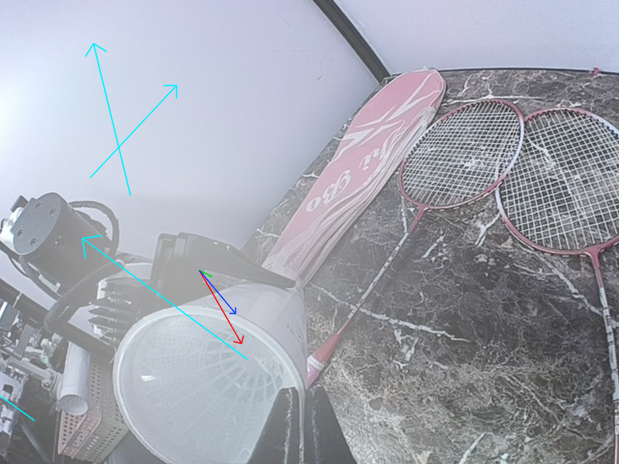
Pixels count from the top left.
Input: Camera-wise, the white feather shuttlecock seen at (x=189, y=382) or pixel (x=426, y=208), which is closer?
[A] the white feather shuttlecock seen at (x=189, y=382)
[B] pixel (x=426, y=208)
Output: A
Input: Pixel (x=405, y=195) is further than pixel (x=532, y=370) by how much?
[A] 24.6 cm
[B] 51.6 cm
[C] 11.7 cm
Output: A
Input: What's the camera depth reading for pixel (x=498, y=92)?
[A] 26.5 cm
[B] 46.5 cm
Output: B
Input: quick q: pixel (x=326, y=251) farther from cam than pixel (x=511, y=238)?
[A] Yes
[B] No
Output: A
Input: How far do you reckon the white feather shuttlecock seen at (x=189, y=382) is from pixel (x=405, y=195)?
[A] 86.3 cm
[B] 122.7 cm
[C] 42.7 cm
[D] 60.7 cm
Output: C
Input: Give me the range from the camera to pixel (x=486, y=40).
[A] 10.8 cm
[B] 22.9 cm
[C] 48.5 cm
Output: C
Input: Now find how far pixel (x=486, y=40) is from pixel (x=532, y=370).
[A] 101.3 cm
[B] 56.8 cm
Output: B
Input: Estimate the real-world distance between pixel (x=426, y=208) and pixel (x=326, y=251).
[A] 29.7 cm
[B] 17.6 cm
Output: B
